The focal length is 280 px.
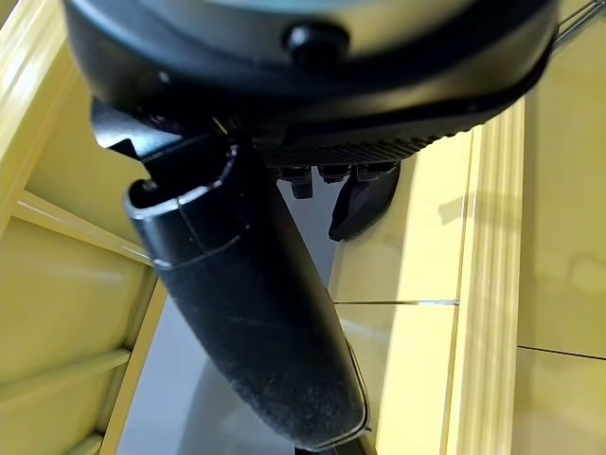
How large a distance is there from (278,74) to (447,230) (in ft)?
0.92

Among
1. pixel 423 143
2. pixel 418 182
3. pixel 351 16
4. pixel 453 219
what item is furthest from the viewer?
pixel 418 182

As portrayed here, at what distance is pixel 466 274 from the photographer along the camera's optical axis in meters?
0.24

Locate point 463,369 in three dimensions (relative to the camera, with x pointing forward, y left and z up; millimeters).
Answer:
(221, -124, -102)

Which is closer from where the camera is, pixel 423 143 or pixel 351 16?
pixel 351 16

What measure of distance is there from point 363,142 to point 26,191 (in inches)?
10.08

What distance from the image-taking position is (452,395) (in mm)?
223

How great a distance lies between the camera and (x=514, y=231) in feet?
0.85

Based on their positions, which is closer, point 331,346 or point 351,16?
point 351,16

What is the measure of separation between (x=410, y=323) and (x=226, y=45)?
12.22 inches

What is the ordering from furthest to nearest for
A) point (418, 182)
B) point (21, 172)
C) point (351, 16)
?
point (418, 182) → point (21, 172) → point (351, 16)

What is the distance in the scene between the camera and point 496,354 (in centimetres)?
22.7

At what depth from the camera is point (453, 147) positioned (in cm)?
31.3

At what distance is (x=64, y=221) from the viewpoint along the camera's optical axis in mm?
249

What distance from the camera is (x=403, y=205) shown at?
39.4cm

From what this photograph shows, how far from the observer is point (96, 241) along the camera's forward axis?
0.951 ft

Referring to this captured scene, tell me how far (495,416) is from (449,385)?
3.6cm

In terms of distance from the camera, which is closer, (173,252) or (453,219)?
(173,252)

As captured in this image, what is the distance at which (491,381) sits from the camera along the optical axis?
22.1cm

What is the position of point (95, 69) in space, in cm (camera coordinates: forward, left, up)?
(4.8, 3.5, 2.8)

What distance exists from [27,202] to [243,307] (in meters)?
0.24

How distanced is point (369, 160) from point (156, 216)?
5.5 centimetres

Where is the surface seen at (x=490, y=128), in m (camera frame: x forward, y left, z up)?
(0.282, -0.186, 0.107)
